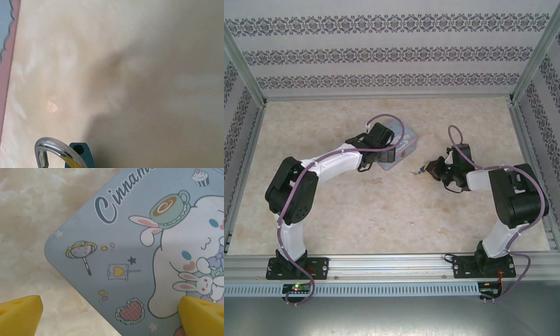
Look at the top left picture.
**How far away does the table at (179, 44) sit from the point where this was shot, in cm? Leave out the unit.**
7.7

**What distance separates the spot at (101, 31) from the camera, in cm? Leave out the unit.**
9.7

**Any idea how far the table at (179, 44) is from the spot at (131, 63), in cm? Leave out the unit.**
1.9

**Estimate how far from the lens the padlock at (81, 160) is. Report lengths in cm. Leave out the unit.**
8.6

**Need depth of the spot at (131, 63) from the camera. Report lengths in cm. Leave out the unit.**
8.9

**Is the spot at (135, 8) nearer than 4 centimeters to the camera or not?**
No.

